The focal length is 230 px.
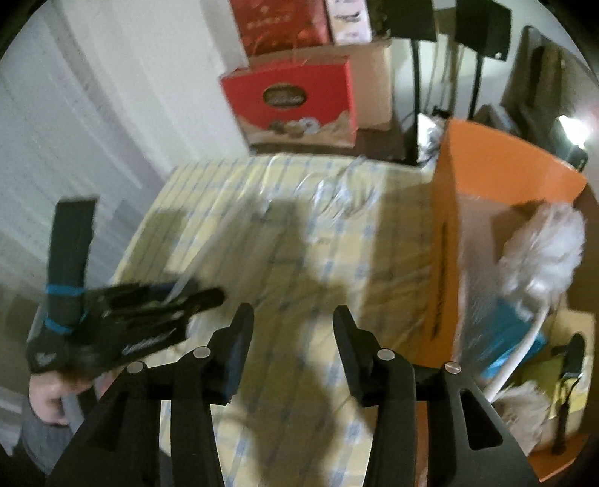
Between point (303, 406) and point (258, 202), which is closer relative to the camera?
point (303, 406)

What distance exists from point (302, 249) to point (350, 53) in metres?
0.496

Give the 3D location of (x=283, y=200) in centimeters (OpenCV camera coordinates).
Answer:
(-1.8, -5.0, 26.8)

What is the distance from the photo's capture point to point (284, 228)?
0.814 feet

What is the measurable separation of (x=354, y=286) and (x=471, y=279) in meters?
0.117

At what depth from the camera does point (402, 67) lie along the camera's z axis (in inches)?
23.63

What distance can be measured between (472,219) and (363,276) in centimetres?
14.4

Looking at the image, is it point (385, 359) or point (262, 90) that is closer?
point (385, 359)

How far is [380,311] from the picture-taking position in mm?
183

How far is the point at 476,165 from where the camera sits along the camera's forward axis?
0.187m

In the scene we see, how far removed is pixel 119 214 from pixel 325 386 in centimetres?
52.6

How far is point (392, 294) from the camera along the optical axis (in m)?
0.189

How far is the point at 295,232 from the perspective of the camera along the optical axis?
0.242m

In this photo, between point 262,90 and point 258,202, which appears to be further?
point 262,90

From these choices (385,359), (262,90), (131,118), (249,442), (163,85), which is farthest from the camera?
(262,90)

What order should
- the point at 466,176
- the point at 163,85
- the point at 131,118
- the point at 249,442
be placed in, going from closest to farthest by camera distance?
the point at 249,442, the point at 466,176, the point at 131,118, the point at 163,85

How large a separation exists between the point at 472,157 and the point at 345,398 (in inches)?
10.21

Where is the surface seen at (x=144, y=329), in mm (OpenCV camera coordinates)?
(-92, 51, 109)

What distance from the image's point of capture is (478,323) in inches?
5.99

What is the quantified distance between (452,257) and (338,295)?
0.346ft

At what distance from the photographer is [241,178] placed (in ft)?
0.998

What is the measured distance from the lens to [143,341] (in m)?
0.107

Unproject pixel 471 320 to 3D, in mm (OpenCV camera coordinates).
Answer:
(153, 66, 156)
